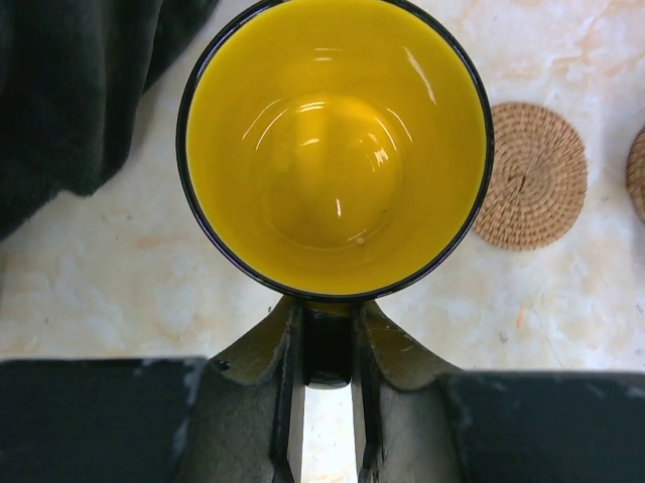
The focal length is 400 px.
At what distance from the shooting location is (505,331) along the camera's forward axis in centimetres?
26.4

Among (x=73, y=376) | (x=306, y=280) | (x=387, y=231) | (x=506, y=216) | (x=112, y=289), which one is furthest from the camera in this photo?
(x=506, y=216)

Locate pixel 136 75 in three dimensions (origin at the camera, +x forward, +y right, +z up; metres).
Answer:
(0.186, -0.091, 0.080)

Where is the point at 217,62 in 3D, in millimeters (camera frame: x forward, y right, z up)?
(107, -30, 49)

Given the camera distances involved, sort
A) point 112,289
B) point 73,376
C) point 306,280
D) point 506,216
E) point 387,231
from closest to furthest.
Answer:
point 73,376 → point 306,280 → point 387,231 → point 112,289 → point 506,216

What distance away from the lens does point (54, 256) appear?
0.753ft

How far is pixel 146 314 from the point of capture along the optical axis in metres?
0.236

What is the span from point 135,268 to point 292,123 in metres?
0.149

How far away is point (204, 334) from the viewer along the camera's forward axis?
0.240m

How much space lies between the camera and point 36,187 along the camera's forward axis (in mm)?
182

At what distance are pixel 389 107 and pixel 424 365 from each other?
9.5cm

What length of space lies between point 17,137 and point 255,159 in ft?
0.322

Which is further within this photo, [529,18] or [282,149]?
[529,18]

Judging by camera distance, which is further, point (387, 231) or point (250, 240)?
point (387, 231)

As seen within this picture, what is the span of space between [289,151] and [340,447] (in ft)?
0.644

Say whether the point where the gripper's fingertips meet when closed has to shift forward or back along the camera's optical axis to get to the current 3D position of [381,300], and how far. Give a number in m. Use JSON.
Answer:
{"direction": "forward", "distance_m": 0.105}

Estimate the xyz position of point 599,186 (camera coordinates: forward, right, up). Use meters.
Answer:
(0.273, 0.190, 0.039)

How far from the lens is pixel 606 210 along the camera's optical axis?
27.3cm

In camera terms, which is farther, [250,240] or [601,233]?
[601,233]

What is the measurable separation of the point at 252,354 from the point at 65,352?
208 millimetres

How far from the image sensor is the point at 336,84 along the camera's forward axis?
137 millimetres

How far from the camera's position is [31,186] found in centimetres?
18.0

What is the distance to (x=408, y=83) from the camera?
0.126 m

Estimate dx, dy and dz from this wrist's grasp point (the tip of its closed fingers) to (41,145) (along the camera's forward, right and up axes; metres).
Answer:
(0.010, -0.118, 0.059)

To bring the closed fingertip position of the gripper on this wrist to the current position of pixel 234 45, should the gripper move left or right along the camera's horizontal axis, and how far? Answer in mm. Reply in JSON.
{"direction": "left", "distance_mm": 27}

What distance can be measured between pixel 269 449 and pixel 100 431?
0.120 feet

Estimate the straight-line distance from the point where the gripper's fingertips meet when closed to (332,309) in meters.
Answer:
0.026
